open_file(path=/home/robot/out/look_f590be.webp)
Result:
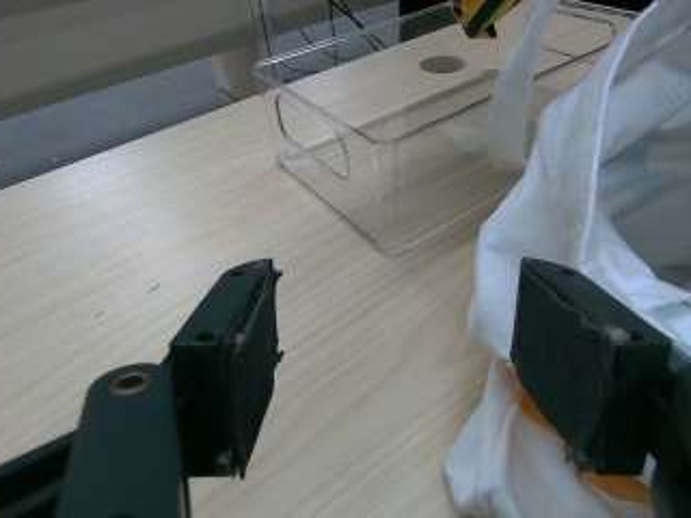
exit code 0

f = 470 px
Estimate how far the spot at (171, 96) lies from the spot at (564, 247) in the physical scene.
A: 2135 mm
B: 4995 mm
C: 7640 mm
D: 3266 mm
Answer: A: 2135 mm
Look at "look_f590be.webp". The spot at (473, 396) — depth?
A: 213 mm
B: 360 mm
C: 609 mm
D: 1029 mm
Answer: A: 213 mm
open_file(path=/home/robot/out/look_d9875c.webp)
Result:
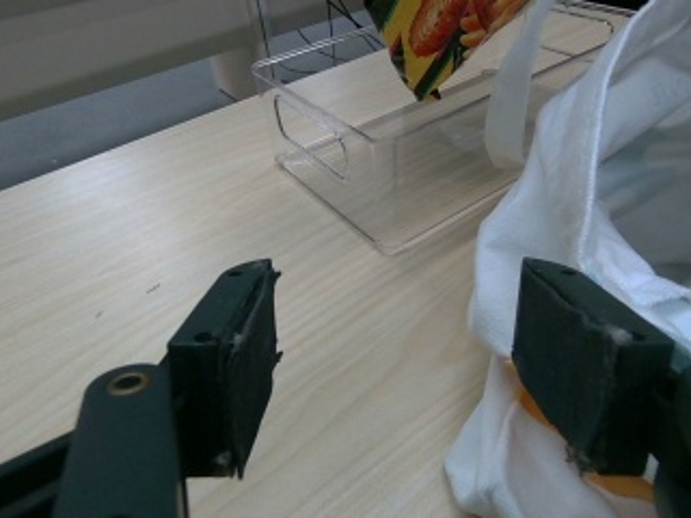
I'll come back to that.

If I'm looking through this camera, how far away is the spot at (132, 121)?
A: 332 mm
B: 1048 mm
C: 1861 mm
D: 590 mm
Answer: C: 1861 mm
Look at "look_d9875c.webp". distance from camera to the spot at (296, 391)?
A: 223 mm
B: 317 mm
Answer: A: 223 mm
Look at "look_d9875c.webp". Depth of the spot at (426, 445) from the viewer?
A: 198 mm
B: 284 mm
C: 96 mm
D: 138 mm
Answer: A: 198 mm
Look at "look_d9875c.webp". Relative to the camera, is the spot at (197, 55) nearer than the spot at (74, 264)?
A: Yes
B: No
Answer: B: No
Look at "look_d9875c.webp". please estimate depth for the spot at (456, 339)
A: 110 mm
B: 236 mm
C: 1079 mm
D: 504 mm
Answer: B: 236 mm
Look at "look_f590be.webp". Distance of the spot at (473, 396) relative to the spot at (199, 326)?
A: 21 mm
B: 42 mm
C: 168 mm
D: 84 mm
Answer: C: 168 mm
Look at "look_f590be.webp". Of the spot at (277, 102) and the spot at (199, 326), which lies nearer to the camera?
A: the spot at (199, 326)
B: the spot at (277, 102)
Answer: A: the spot at (199, 326)
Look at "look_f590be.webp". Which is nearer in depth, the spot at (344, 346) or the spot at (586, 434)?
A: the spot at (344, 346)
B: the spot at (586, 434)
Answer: B: the spot at (586, 434)
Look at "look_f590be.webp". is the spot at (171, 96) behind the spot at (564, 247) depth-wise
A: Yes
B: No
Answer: A: Yes
